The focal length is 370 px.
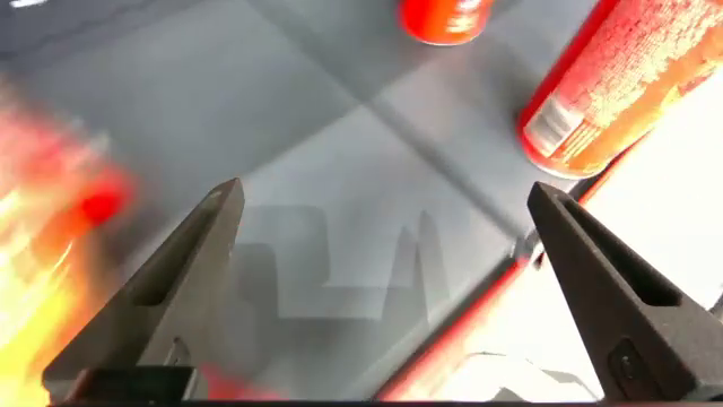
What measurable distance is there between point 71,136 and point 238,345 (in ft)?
0.552

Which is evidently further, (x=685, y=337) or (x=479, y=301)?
(x=479, y=301)

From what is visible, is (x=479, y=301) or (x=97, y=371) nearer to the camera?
(x=97, y=371)

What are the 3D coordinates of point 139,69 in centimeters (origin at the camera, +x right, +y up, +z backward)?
(-15.4, 9.8, -25.5)

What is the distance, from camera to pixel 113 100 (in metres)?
0.242

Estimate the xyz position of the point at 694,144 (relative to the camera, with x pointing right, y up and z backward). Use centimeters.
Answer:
(25.1, 5.1, -28.1)

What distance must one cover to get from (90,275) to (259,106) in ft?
0.453

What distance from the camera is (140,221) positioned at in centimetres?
20.6

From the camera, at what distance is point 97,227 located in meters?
0.202

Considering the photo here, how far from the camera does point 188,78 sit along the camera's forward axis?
0.838ft

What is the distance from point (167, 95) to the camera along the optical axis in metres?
0.247

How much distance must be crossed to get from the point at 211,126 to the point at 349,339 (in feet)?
0.521

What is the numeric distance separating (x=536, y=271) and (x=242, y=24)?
0.892ft

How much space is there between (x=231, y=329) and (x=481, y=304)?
13.2 centimetres

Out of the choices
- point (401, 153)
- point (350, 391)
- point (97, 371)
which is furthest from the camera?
point (401, 153)

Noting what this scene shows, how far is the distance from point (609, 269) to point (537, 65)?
0.252 meters

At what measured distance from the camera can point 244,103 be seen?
25.0 cm

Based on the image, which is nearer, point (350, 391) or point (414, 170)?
point (350, 391)

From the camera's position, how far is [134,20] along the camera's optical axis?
26.7 centimetres

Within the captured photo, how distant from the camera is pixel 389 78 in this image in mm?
271

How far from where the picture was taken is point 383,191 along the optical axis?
0.228 m

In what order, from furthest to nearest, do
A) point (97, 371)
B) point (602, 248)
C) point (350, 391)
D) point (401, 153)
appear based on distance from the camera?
point (401, 153)
point (350, 391)
point (602, 248)
point (97, 371)

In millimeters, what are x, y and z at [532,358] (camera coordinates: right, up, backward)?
(92, -80, -201)
